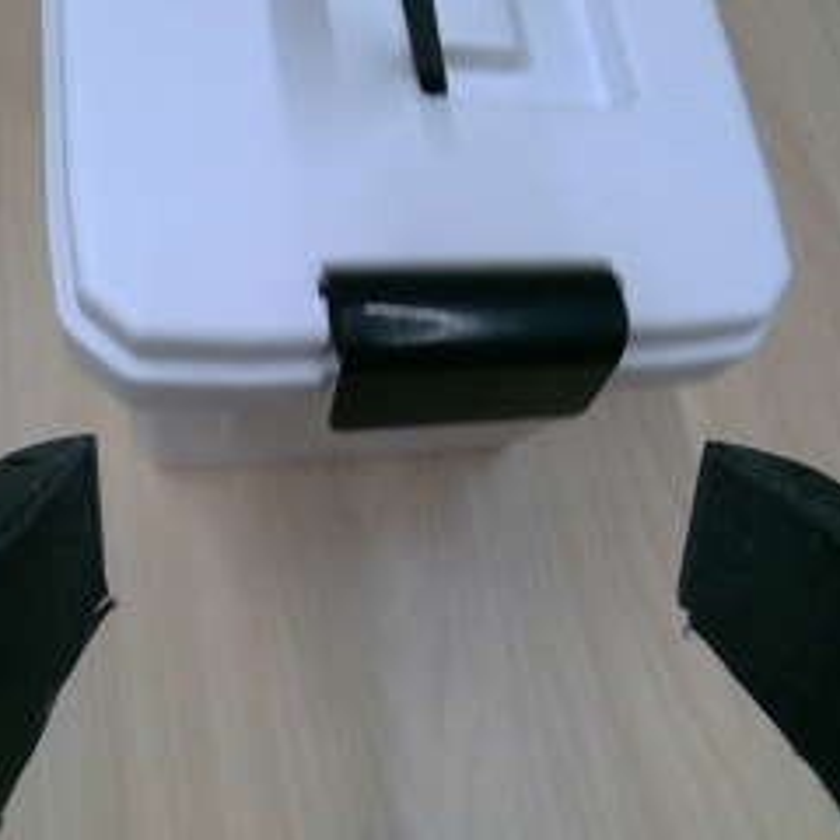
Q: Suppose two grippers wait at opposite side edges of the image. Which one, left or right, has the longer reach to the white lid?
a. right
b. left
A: a.
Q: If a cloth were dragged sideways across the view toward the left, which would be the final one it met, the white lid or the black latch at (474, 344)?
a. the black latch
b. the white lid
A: b.
